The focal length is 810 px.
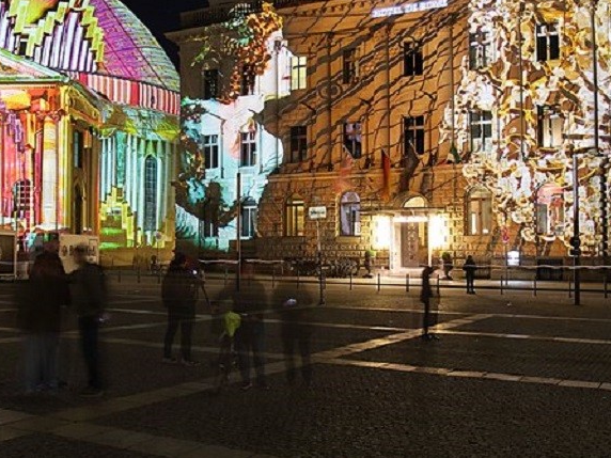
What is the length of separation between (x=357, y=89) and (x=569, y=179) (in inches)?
536

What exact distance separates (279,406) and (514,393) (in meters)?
3.26

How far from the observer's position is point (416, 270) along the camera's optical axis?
45.0m

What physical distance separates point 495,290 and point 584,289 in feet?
12.1

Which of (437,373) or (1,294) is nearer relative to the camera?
(437,373)

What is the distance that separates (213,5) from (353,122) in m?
13.7

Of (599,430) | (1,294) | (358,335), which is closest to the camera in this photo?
(599,430)

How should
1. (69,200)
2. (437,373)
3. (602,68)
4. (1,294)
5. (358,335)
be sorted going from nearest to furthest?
(437,373) → (358,335) → (1,294) → (602,68) → (69,200)

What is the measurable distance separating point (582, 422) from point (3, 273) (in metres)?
35.2

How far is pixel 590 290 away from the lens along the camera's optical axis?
33.8m

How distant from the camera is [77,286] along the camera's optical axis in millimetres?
10890

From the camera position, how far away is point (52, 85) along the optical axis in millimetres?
59101

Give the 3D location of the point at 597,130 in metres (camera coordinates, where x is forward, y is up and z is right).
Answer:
(40.94, 4.95, 14.70)

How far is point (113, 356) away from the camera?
1412cm

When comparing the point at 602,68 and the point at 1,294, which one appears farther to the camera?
the point at 602,68

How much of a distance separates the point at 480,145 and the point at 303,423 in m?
37.5

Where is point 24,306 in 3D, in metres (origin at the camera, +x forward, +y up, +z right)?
(10.43, -1.01, -3.64)

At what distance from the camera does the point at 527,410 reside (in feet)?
32.1

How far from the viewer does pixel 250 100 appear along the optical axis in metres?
52.0

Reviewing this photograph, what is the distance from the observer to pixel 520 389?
1121cm

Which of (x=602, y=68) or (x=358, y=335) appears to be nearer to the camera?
(x=358, y=335)

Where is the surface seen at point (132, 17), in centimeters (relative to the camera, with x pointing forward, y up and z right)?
(7853, 2061, -1682)

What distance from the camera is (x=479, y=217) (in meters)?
44.3
